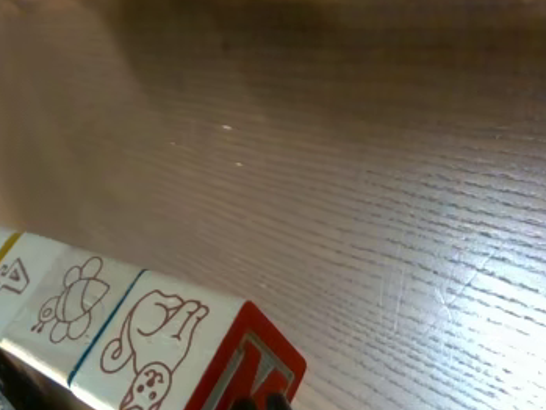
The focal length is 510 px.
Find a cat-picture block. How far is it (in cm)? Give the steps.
Pixel: (163, 348)
Edges: (74, 392), (151, 270)
Size in pixels = √((151 - 74)² + (392 - 270)²) = 144 px
Actual size ≈ 2.9 cm
Depth = focal length × actual size / size in pixels = 510 × 2.9 / 144 = 10.3 cm
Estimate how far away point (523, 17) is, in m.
0.14
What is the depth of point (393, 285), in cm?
18.8
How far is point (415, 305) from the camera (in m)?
0.18
